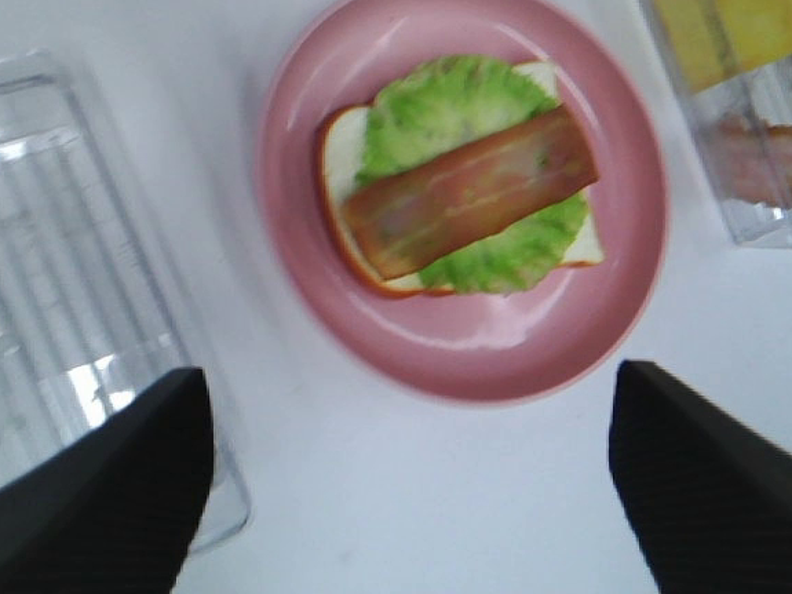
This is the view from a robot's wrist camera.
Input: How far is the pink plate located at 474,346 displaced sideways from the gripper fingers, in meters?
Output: right: 0.035 m
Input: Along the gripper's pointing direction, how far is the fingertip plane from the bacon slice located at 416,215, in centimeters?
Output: approximately 18.2 cm
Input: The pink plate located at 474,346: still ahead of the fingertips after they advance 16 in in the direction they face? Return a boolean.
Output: false
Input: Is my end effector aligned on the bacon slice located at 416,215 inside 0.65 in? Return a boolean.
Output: false
